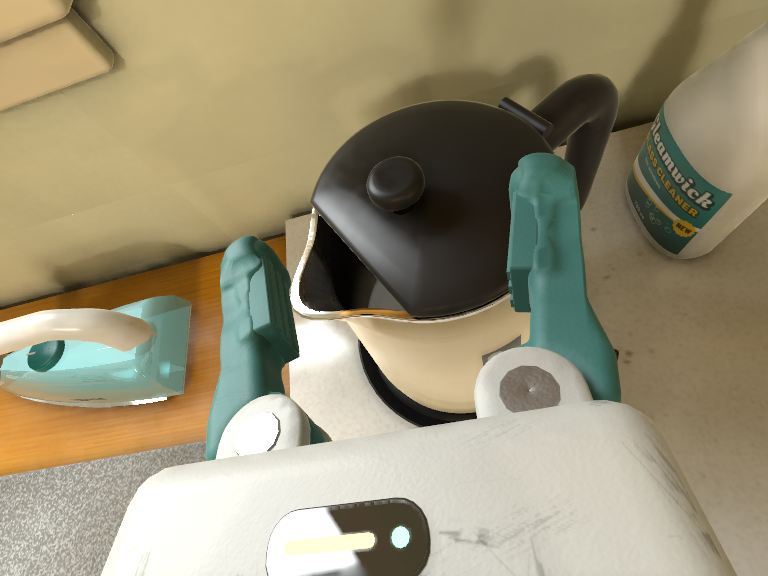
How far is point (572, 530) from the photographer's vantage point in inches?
1.48

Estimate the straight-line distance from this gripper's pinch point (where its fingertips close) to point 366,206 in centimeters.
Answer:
6.0

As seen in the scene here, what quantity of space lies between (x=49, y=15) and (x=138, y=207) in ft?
0.769

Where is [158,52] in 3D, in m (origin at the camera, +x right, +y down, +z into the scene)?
(-0.172, -0.179, 0.295)

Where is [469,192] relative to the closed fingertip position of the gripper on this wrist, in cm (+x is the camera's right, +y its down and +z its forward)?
(3.5, -2.1, 4.5)

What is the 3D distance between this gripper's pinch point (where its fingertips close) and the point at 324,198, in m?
0.078

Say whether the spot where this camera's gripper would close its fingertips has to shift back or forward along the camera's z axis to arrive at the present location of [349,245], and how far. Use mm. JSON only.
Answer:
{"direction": "forward", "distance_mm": 57}

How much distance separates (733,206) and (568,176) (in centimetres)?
26.7

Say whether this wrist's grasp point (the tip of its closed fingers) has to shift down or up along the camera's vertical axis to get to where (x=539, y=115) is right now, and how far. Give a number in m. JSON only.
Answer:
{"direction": "up", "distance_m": 0.067}

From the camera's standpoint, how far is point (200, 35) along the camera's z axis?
0.289 meters

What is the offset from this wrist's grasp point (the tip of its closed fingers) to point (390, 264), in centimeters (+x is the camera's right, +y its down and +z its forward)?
(0.1, 1.0, 4.4)

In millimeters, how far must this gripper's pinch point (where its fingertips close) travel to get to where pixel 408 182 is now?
39

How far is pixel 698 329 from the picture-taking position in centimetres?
32.4

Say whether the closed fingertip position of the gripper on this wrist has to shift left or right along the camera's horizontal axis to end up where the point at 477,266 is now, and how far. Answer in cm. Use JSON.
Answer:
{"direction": "right", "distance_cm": 3.6}

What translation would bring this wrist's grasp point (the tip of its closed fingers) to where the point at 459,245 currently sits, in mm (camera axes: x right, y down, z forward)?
(30, 2, 37)

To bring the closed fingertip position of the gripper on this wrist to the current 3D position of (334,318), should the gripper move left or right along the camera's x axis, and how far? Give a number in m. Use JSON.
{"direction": "left", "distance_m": 0.023}

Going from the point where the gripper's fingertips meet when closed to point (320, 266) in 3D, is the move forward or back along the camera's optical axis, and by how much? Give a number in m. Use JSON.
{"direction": "forward", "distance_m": 0.078}

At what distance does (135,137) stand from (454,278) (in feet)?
1.171

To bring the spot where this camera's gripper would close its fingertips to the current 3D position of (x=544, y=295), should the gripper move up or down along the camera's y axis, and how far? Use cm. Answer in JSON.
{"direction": "down", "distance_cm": 2.1}

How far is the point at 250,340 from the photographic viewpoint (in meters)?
0.095
